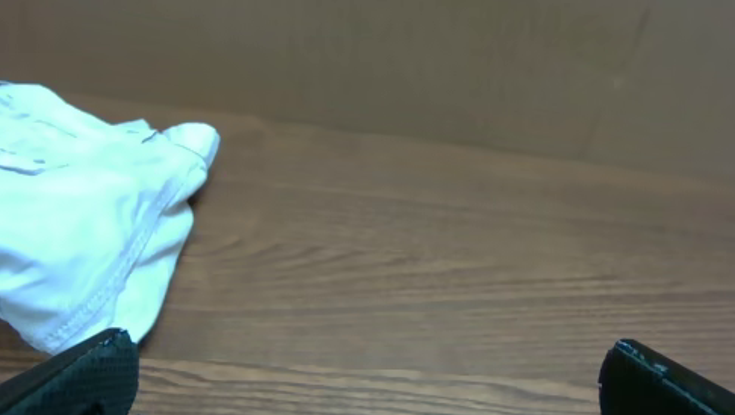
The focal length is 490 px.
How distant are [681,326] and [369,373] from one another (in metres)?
0.27

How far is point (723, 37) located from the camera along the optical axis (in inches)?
22.60

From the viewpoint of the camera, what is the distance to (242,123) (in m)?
0.58

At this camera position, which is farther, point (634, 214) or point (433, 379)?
point (634, 214)

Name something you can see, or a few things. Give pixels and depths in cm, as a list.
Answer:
- cardboard-brown wall (495, 15): 54.6 cm

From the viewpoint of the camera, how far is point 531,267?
0.43 meters

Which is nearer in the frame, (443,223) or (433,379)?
(433,379)

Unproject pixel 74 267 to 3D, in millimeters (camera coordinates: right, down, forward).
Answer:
(-152, 31, 258)

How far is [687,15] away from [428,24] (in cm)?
30.7

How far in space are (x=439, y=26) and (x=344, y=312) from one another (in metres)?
0.36

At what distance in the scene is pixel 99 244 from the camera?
27.3cm

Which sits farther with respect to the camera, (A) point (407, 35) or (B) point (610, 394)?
(A) point (407, 35)

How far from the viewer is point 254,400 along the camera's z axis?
11.05 inches

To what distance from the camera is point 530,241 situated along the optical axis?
470 millimetres

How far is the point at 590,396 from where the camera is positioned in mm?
323

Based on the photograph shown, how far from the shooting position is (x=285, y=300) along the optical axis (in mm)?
351

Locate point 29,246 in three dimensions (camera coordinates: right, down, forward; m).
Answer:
(-0.168, 0.019, 0.245)

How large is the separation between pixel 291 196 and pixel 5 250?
252 mm
